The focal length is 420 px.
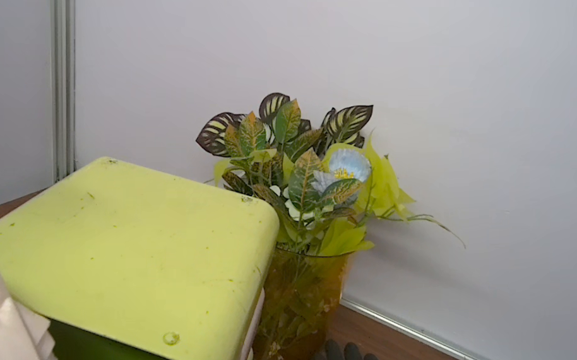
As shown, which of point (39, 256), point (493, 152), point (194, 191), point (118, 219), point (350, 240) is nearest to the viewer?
point (39, 256)

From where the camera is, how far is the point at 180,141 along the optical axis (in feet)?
2.437

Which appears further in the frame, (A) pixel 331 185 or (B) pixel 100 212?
(A) pixel 331 185

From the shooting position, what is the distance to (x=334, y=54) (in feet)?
1.994

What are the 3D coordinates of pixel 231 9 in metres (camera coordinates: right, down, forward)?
(-0.088, -0.243, 0.644)

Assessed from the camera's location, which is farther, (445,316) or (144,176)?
(445,316)

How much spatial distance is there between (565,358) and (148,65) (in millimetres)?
743

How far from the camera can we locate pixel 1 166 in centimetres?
73.6

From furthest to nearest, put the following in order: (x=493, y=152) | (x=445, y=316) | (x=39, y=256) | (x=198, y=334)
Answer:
(x=445, y=316), (x=493, y=152), (x=39, y=256), (x=198, y=334)

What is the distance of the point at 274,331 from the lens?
537 mm

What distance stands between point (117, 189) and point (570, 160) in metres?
0.518

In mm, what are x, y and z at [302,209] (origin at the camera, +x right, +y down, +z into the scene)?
(13, 31, 471)

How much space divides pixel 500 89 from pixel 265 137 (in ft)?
0.969

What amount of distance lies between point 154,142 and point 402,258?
1.517 ft

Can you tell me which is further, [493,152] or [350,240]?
[493,152]

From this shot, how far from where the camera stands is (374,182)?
484 millimetres

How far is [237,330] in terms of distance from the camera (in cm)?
28.2

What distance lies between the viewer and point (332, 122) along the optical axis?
0.582 m

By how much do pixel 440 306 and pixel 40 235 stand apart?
1.780ft

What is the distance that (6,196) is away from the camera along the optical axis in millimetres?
763

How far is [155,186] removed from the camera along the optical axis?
0.422 metres

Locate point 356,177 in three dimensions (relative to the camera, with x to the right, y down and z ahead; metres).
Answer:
(0.070, -0.002, 0.463)

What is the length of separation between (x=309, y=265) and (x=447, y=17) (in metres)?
0.332
